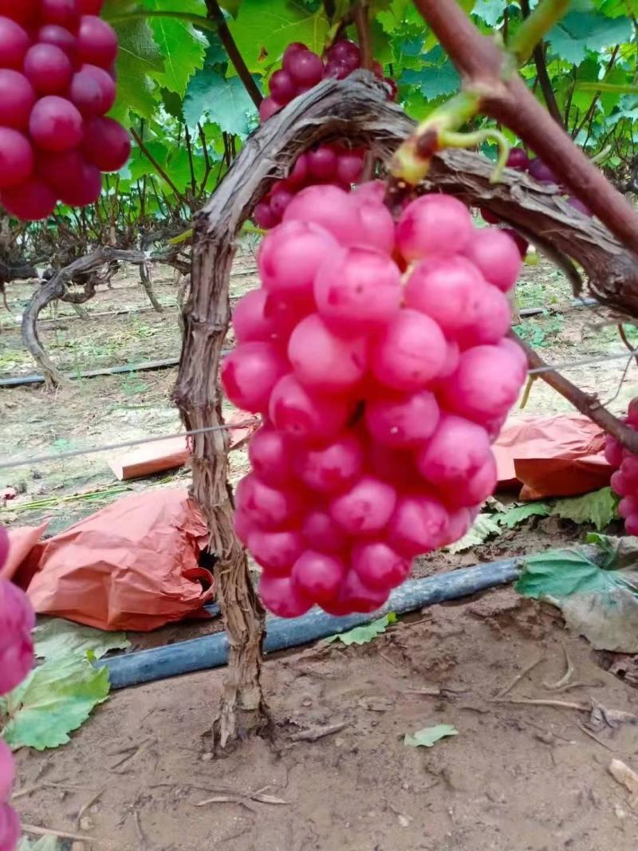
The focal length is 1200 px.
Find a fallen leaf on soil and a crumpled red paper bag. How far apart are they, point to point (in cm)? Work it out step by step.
Fallen leaf on soil: at (75, 640), depth ~ 114.6 cm
Crumpled red paper bag: at (126, 565), depth ~ 115.3 cm
Difference in the image plane ~ 8.5 cm
Depth difference = 115.3 - 114.6 = 0.7 cm
Distance = sqrt(difference in the image plane**2 + depth difference**2) = sqrt(8.5**2 + 0.7**2) = 8.5 cm
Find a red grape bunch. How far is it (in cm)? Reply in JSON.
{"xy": [368, 390], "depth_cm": 56.3}
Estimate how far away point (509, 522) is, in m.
1.283
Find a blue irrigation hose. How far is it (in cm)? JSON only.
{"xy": [303, 626], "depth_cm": 106.7}
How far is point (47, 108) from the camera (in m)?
0.641
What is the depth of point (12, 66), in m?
0.642
